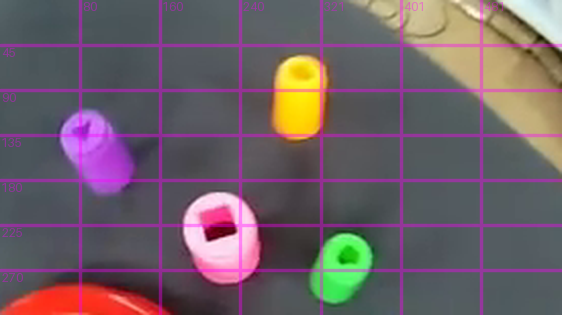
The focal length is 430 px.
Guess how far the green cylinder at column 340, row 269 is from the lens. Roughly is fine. Measured from the camera, the green cylinder at column 340, row 269 is 208 mm away.
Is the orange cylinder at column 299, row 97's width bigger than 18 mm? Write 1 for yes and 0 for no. 1
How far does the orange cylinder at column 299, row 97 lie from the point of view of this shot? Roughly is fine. From the lens, the orange cylinder at column 299, row 97 is about 258 mm away.
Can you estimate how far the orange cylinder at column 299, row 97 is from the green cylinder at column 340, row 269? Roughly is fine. In the real scene, the green cylinder at column 340, row 269 and the orange cylinder at column 299, row 97 are separated by 107 mm, point to point.
